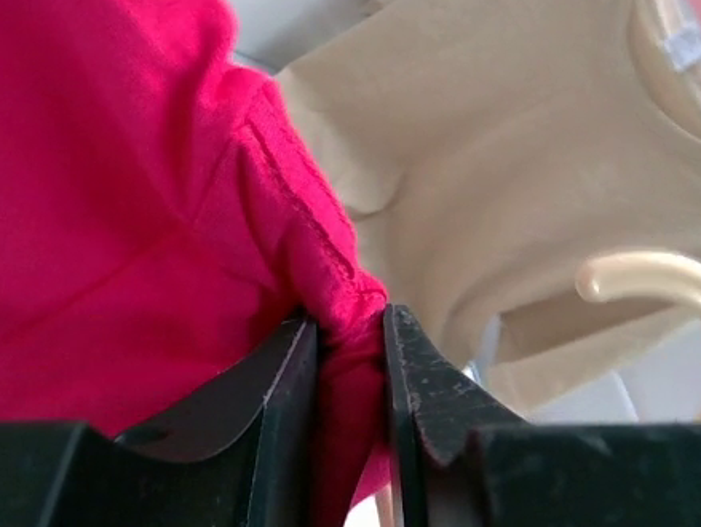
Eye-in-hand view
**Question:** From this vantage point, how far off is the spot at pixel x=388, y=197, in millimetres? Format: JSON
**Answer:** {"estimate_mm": 693}

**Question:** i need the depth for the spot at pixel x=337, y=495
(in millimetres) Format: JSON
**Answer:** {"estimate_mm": 121}

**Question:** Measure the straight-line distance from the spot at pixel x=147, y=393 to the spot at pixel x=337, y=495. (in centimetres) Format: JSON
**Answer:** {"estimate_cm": 6.4}

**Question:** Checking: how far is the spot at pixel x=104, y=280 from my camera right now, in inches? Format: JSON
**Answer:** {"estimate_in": 6.3}

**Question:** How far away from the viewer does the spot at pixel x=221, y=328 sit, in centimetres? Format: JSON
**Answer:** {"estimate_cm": 15.6}

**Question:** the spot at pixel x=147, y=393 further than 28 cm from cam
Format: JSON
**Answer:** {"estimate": false}

